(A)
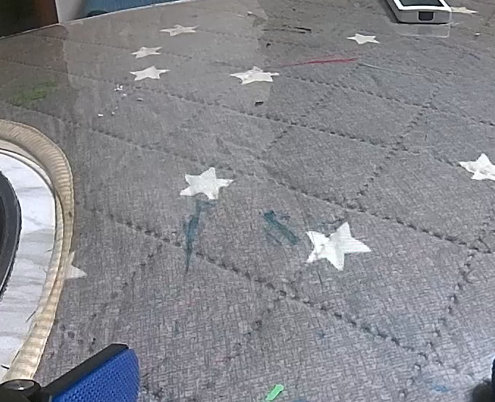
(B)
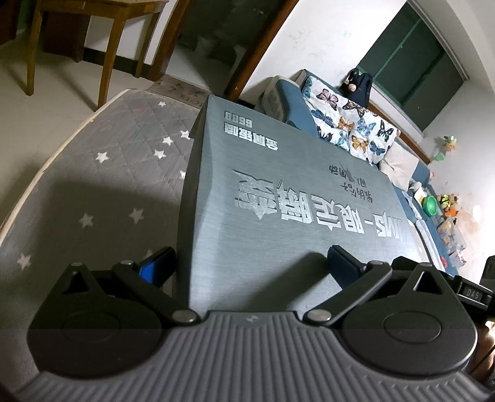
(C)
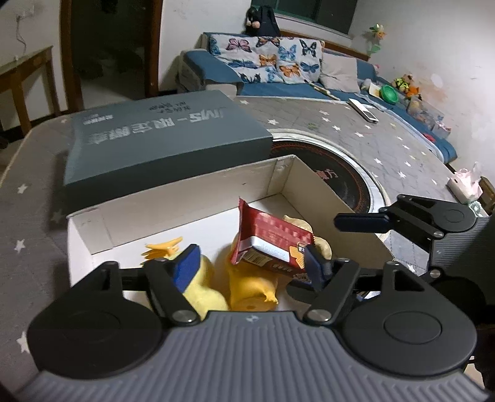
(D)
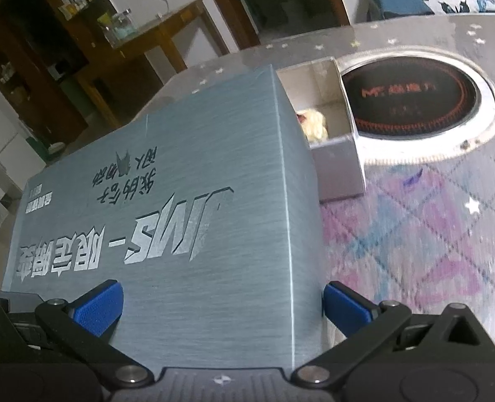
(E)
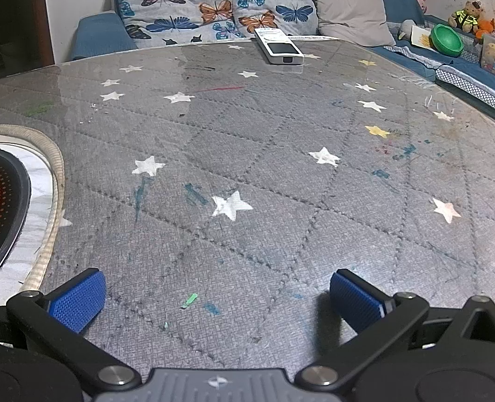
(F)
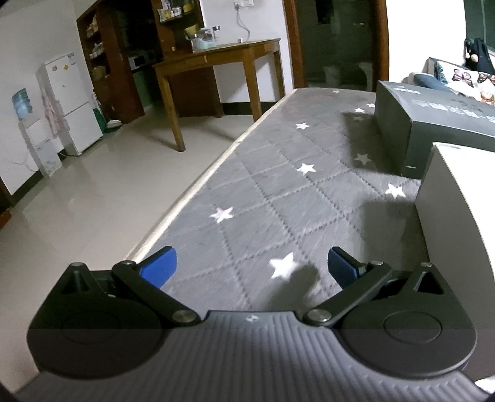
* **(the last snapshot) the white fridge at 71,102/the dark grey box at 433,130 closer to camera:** the dark grey box
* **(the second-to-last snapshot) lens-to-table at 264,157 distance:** 24.7 cm
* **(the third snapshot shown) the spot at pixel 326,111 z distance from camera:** 62.3 cm
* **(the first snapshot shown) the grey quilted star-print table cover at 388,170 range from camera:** 24.1 cm
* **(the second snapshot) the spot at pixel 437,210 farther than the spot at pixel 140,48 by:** 64.3 cm
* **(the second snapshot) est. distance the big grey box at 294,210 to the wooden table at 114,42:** 136.4 cm
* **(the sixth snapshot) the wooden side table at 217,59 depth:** 124.9 cm
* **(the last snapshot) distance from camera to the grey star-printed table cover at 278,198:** 23.1 cm
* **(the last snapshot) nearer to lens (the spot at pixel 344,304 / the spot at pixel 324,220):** the spot at pixel 344,304
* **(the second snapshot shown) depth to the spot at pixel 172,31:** 149.4 cm
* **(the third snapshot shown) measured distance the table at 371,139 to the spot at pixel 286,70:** 159.7 cm
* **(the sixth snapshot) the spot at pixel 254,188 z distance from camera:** 24.9 cm
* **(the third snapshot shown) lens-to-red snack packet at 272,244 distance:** 17.6 cm
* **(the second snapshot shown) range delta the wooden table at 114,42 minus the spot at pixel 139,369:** 85.2 cm
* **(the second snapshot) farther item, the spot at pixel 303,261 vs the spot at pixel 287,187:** the spot at pixel 287,187
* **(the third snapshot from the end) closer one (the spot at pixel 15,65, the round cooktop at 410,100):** the round cooktop at 410,100
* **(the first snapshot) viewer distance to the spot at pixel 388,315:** 17.1 cm
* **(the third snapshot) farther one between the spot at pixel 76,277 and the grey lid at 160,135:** the grey lid at 160,135
